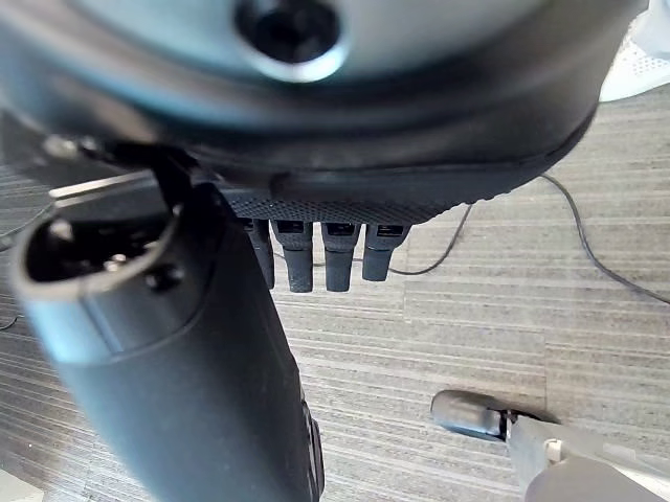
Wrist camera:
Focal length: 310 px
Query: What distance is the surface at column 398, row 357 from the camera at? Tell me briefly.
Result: The depth is 25.7 inches.
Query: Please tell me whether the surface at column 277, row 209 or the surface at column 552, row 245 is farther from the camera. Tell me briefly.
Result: That would be the surface at column 552, row 245.
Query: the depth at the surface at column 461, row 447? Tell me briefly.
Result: About 22.8 inches.
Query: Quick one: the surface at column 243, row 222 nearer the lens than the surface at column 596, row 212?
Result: yes
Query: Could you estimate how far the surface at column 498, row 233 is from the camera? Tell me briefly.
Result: Around 24.9 inches.
